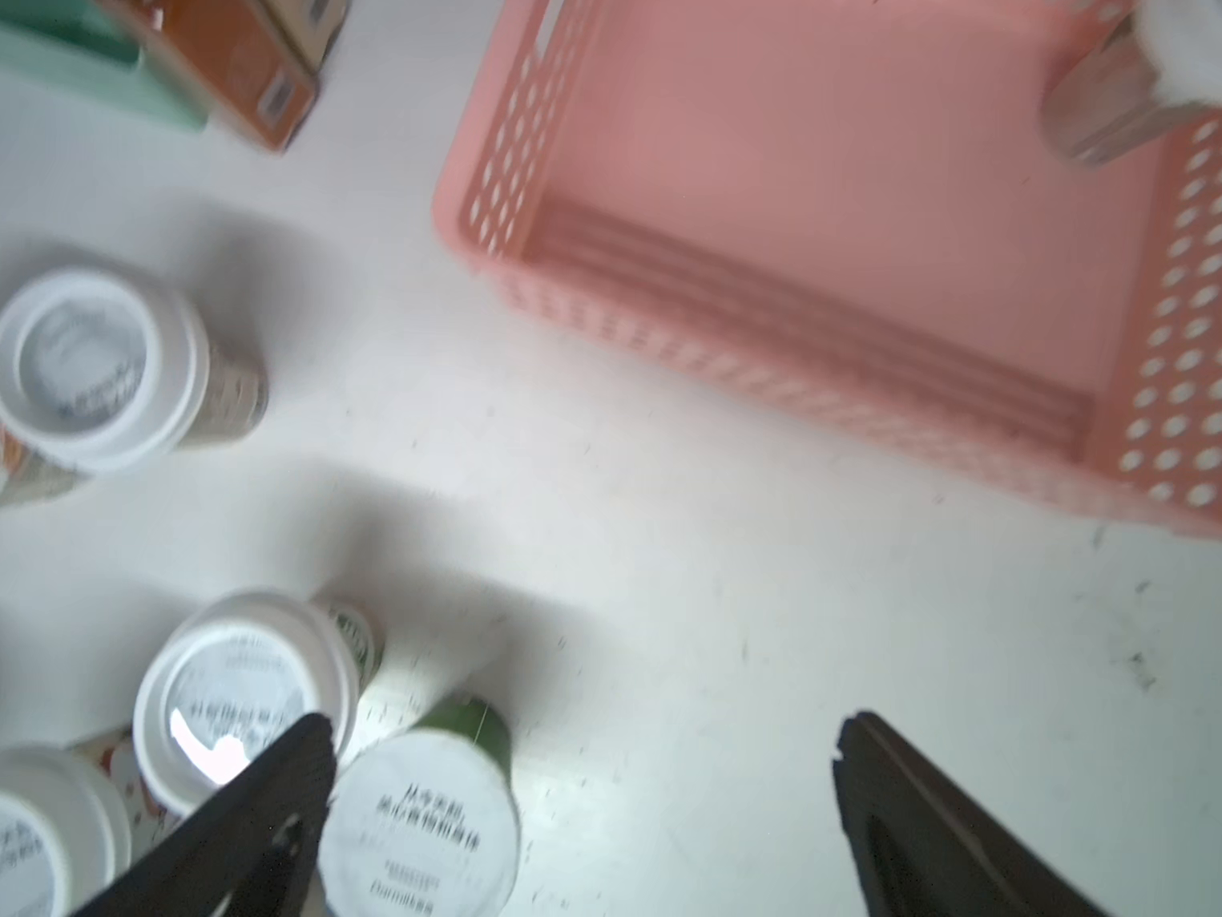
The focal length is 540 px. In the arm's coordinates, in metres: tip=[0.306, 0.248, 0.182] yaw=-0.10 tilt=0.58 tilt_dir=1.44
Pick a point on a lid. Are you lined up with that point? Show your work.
Lid: at (231, 687)
Spot straight below the gripper: (578, 588)
Gap right in the image ~ -0.123 m
Gap up in the image ~ -0.022 m
Image right, in the arm's axes = (cos(yaw), sin(yaw)) = (cos(-0.10), sin(-0.10)) = (0.995, -0.100)
Image up, in the arm's axes = (-sin(yaw), cos(yaw)) = (0.100, 0.995)
Move = gap right * image right + gap up * image up = -0.123 * (0.995, -0.100) + (-0.022) * (0.100, 0.995) = (-0.125, -0.010) m
Target = tip + move = (0.306, 0.248) + (-0.125, -0.010) = (0.181, 0.238) m
Distance to move = sqrt((-0.125)**2 + (-0.010)**2) = 0.125 m
Lined up (within 0.02 m)? 0.125 >= 0.02, so no
